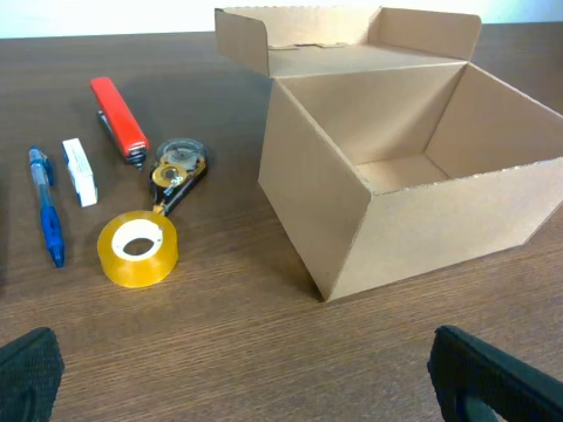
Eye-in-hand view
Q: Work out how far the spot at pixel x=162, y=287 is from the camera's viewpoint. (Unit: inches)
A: That's 10.1 in.
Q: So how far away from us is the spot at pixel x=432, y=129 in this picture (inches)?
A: Roughly 15.4 in from the viewpoint.
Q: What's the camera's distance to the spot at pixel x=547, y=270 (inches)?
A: The camera is 12.8 in from the spot at pixel x=547, y=270.
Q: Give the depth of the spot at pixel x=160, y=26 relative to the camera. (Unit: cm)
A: It's roughly 54.7 cm from the lens.
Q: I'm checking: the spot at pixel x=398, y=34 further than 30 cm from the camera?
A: Yes.
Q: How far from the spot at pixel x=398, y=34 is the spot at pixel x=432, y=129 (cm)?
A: Approximately 11.2 cm.
